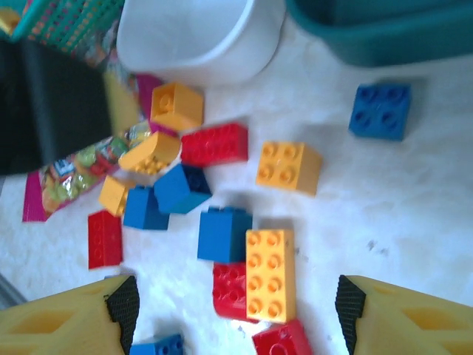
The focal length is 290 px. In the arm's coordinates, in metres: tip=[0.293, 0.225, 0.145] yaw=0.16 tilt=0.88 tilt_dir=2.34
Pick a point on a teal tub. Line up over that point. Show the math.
Teal tub: pixel (366, 32)
Going straight down, the gripper lands at: (346, 268)
Offset right in the picture ≈ 0.039 m
Offset up in the picture ≈ 0.122 m
Picture right, in the arm's axes = (cos(yaw), sin(yaw)) = (cos(0.16), sin(0.16)) = (0.987, 0.159)
Picture up, in the arm's axes = (-sin(yaw), cos(yaw)) = (-0.159, 0.987)
Move = offset right × picture right + offset up × picture up = 0.039 × (0.987, 0.159) + 0.122 × (-0.159, 0.987) = (0.019, 0.127) m
New position = tip + move = (0.293, 0.225) + (0.019, 0.127) = (0.312, 0.352) m
Length of the move = √(0.019² + 0.127²) = 0.128 m
Lined up already (within 0.02 m)? 0.128 ≥ 0.02, so no
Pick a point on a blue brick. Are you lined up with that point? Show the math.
Blue brick: pixel (381, 105)
Going straight down, the gripper lands at: (346, 268)
Offset right in the picture ≈ 0.037 m
Offset up in the picture ≈ 0.101 m
Picture right, in the arm's axes = (cos(yaw), sin(yaw)) = (cos(0.16), sin(0.16)) = (0.987, 0.159)
Picture up, in the arm's axes = (-sin(yaw), cos(yaw)) = (-0.159, 0.987)
Move = offset right × picture right + offset up × picture up = 0.037 × (0.987, 0.159) + 0.101 × (-0.159, 0.987) = (0.020, 0.106) m
New position = tip + move = (0.293, 0.225) + (0.020, 0.106) = (0.313, 0.331) m
Length of the move = √(0.020² + 0.106²) = 0.108 m
Lined up (within 0.02 m)? 0.108 ≥ 0.02, so no
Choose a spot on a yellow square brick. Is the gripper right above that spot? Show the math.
Yellow square brick: pixel (176, 105)
Going straight down, the gripper lands at: (346, 268)
Offset right in the picture ≈ -0.124 m
Offset up in the picture ≈ 0.141 m
Picture right, in the arm's axes = (cos(yaw), sin(yaw)) = (cos(0.16), sin(0.16)) = (0.987, 0.159)
Picture up, in the arm's axes = (-sin(yaw), cos(yaw)) = (-0.159, 0.987)
Move = offset right × picture right + offset up × picture up = -0.124 × (0.987, 0.159) + 0.141 × (-0.159, 0.987) = (-0.145, 0.119) m
New position = tip + move = (0.293, 0.225) + (-0.145, 0.119) = (0.148, 0.344) m
Length of the move = √((-0.145)² + 0.119²) = 0.188 m
Lined up (within 0.02 m)? 0.188 ≥ 0.02, so no
